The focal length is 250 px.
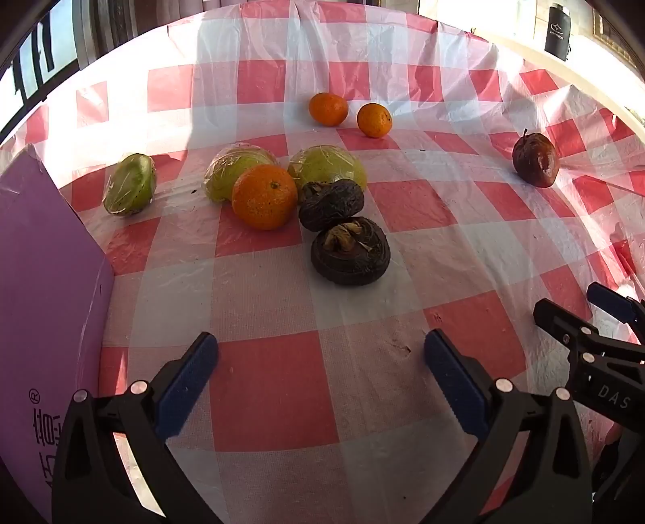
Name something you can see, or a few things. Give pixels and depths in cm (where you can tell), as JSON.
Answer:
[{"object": "red-and-white checked tablecloth", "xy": [274, 395], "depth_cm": 10.0}, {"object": "purple box", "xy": [44, 302]}, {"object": "big orange", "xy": [264, 196], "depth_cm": 13.6}, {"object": "brown apple", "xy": [536, 159]}]

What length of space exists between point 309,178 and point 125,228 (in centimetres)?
16.7

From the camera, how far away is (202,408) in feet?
0.308

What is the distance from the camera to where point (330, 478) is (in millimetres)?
77

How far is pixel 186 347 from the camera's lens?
11.2 centimetres

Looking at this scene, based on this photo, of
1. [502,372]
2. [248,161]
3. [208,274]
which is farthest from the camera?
[248,161]

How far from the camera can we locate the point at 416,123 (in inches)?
10.69

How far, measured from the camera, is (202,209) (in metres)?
0.175

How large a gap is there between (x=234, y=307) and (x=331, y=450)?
0.087 m

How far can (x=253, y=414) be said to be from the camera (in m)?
0.094

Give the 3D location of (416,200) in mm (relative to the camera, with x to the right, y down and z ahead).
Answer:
(73, -50, 178)

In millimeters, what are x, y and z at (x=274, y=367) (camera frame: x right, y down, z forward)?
(-22, 47, 108)

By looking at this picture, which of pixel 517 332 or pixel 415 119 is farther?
pixel 415 119

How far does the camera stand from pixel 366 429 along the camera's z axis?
0.090 m

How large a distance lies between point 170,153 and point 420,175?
0.884 ft

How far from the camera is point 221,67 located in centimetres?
19.3

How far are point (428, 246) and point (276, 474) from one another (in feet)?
0.506

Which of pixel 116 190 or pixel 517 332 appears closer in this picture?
pixel 517 332
